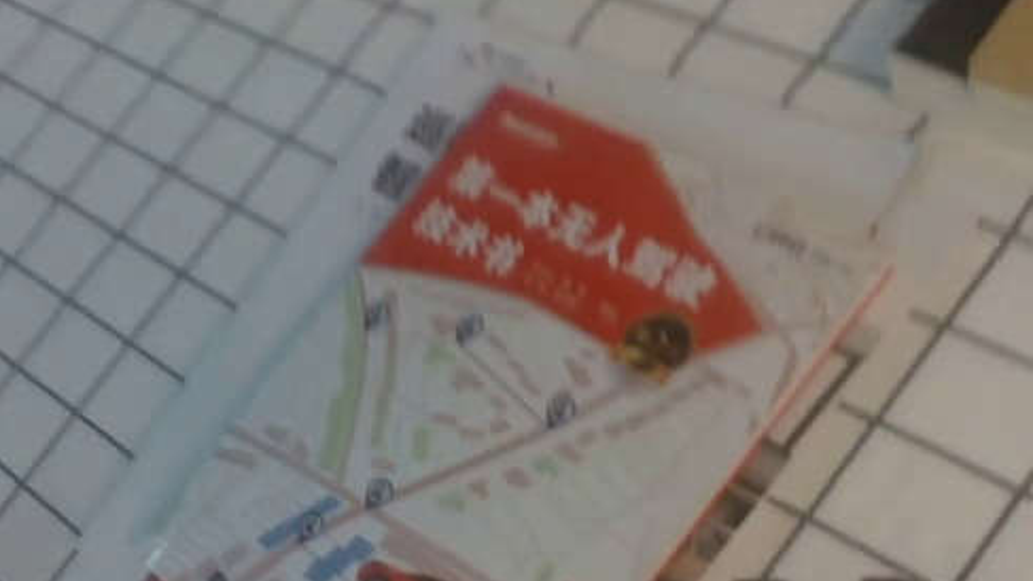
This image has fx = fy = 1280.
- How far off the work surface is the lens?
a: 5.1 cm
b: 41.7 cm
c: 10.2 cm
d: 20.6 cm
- b
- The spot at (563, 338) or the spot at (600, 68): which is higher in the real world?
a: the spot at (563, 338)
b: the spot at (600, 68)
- a
